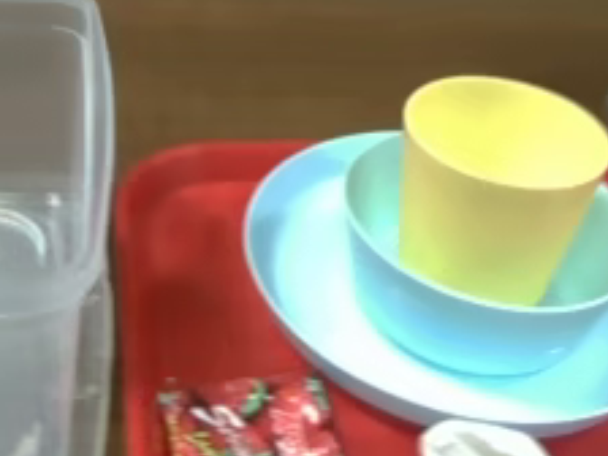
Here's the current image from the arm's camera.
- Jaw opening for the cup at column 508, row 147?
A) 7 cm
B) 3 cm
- A
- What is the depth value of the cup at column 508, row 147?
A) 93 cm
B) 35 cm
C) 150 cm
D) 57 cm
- B
